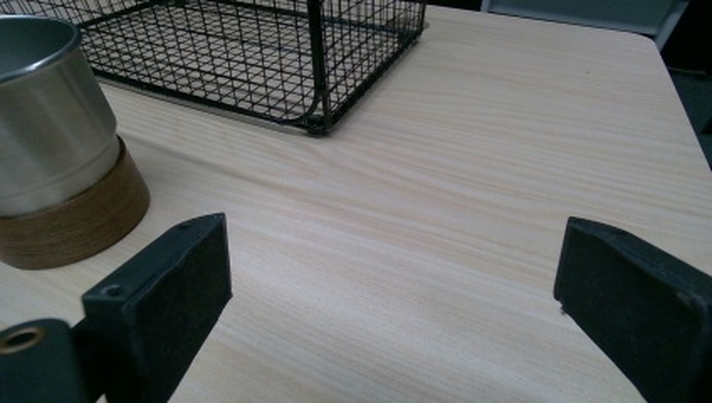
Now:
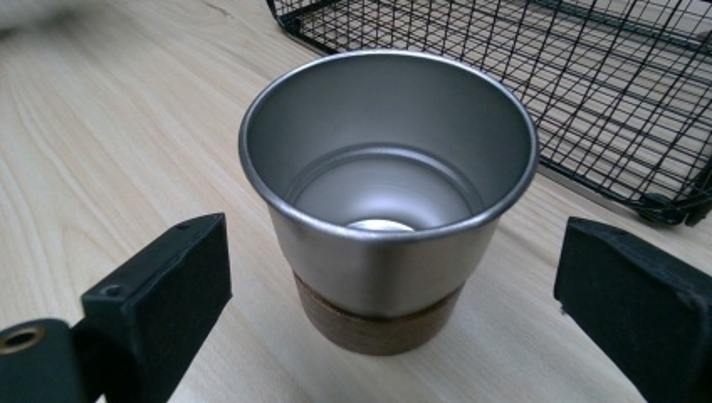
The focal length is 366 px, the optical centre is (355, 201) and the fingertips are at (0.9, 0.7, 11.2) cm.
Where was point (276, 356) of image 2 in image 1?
out of view
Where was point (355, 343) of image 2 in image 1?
[29, 256]
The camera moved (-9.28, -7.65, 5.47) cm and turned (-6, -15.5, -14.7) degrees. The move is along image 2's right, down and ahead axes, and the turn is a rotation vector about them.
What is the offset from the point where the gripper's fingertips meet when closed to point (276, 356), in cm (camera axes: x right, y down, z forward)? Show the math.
Same point in image 1: out of view, so can't triangulate
Depth by eye: about 14.0 cm
Right of the camera = (x - centre x) * depth / focal length = (276 - 355) * 14.0 / 366 = -3.0 cm
Down from the camera = (y - centre y) * depth / focal length = (356 - 201) * 14.0 / 366 = 5.9 cm
From the fingertips = (right, down, depth) - fingertips = (-3.0, 5.9, 14.0) - (0.9, 0.7, 11.2) = (-3.9, 5.2, 2.8) cm
Would closing now pinch that exact spot? no
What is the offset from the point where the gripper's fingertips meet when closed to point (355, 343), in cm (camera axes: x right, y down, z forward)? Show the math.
Same point in image 1: (29, 256)
Lens distortion: small
With the camera's turn undone = (29, 256) rotated by (6, 15.5, 14.7) degrees = (176, 153)
Disparity in y = 153 - 343 = -190 px
Pixels from centre = 153 - 201 = -48 px
Depth = (focal length * move down - pixels from centre * move ahead) / disparity = (366 * (-7.65) - (-48) * 5.47) / (-190) = (-2799.9 - (-262.56)) / (-190) = -2537.34 / (-190) = 13.4 cm
Right of the camera = (x - centre x) * depth / focal length = (355 - 355) * 13.4 / 366 = 0.0 cm
Down from the camera = (y - centre y) * depth / focal length = (343 - 201) * 13.4 / 366 = 5.2 cm
From the fingertips = (right, down, depth) - fingertips = (0.0, 5.2, 13.4) - (0.9, 0.7, 11.2) = (-0.9, 4.5, 2.2) cm
Would closing now pinch that exact spot? no
